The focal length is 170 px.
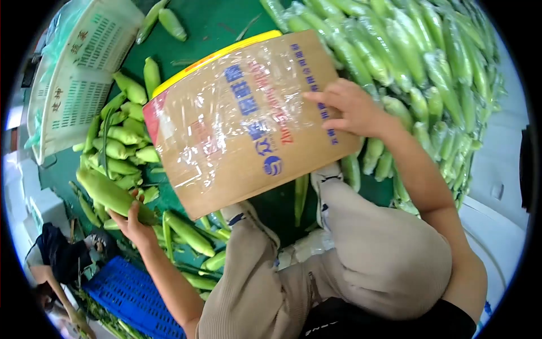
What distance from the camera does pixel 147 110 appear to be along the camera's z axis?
1.008 feet

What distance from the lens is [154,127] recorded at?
1.030 feet

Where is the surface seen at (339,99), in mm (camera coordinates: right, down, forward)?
(124, -124, 273)

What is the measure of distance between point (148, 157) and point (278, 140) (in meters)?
0.465

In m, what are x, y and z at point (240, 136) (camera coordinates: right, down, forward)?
(-0.057, -0.066, 0.337)

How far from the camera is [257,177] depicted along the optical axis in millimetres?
357

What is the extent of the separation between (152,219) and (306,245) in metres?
0.490

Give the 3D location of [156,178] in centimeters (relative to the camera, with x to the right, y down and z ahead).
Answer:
(-43.6, 3.3, 57.1)

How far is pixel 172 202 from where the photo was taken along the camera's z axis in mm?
586

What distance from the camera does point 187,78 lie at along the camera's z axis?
1.004 feet

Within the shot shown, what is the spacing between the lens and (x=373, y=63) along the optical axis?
13.07 inches

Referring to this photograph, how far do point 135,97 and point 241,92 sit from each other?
438mm

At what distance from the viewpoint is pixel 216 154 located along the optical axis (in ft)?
1.112

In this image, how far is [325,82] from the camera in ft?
1.028

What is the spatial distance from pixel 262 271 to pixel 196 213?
0.194m

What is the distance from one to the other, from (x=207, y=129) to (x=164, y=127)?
0.103 metres

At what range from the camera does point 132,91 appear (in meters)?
0.433

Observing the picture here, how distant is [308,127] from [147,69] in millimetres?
556
